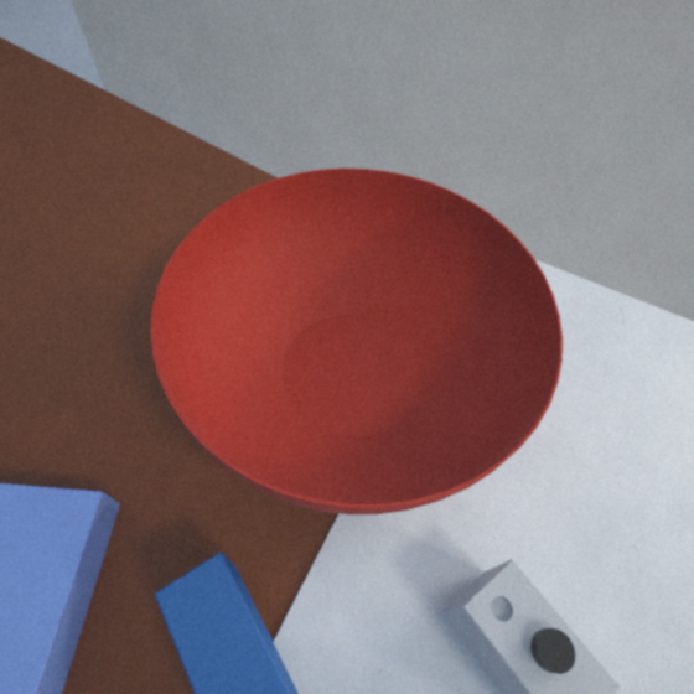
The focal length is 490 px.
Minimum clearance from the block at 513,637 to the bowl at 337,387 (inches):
1.5
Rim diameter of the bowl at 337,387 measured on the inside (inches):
8.1
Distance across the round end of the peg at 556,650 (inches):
0.6
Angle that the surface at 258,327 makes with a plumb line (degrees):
57
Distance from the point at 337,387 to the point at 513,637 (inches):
6.4
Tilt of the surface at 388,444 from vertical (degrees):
62
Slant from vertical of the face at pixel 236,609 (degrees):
90
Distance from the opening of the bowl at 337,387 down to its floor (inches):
3.0
